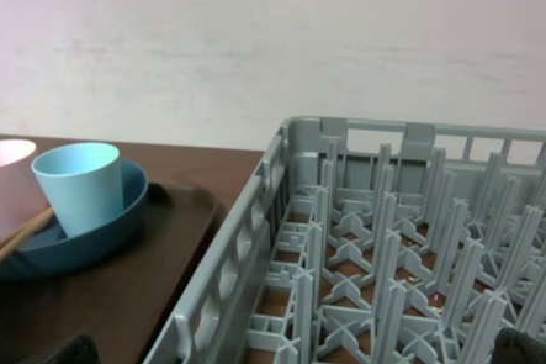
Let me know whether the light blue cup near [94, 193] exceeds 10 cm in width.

nope

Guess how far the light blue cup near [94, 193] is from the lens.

35.9 cm

